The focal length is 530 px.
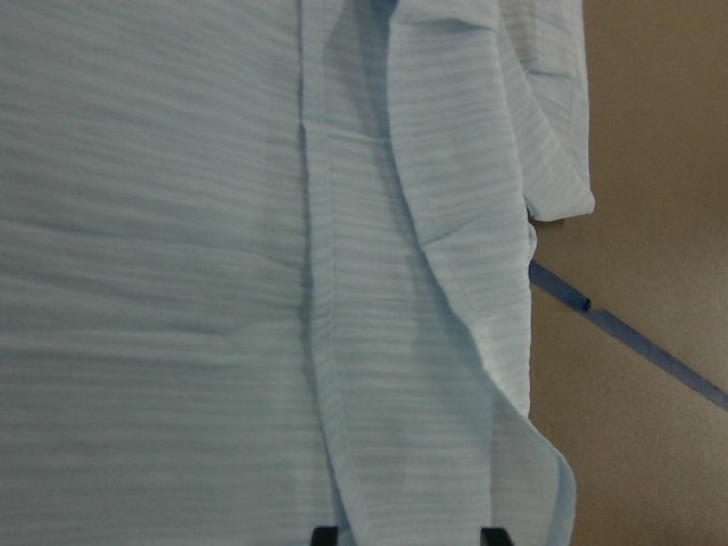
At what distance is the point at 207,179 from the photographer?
15.5 centimetres

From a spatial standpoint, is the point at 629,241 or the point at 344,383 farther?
the point at 629,241

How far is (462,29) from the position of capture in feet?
0.689

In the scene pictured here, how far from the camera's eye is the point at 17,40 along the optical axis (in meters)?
0.132

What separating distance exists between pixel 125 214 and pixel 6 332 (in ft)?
0.134

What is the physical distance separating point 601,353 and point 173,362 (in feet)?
0.672

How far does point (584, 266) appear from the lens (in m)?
0.258

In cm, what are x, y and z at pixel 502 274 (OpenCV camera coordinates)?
(5.5, 0.1, 21.0)

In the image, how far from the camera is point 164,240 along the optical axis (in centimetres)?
14.8

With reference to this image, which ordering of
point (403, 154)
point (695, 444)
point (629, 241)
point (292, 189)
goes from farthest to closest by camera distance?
point (695, 444), point (629, 241), point (403, 154), point (292, 189)

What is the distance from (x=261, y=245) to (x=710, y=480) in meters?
0.306

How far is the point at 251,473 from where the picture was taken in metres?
0.158

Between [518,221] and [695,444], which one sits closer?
[518,221]

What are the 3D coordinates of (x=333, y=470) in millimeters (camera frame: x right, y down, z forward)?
(-10, 65, 173)

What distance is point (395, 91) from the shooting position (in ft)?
0.634

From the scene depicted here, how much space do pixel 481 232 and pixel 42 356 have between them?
15.1cm

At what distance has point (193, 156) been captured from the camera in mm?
154

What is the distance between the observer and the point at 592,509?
249 mm

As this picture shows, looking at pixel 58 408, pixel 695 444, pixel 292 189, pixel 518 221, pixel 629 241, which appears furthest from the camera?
pixel 695 444

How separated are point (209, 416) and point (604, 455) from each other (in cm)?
19.8

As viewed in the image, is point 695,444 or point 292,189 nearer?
point 292,189

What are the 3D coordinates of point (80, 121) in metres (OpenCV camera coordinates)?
(-0.075, -0.040, 0.139)

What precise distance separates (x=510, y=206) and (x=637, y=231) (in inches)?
4.54
